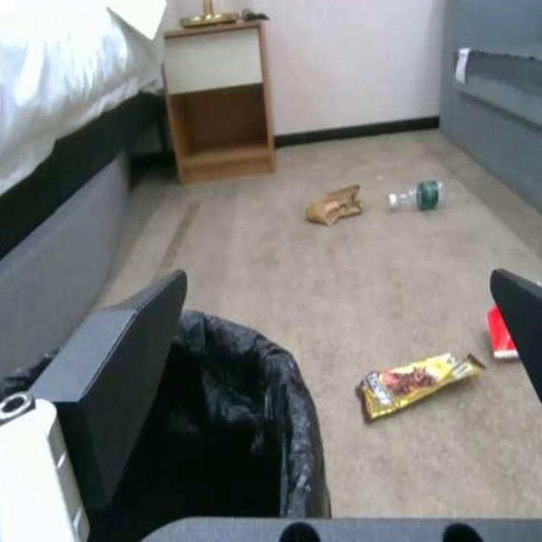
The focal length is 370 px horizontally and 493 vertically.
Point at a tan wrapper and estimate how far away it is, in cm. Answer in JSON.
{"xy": [392, 390], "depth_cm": 61.0}
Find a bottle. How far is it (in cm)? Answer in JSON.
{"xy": [424, 196], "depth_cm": 112.9}
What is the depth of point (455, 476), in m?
0.499
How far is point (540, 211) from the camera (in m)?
1.057
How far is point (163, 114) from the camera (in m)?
1.667
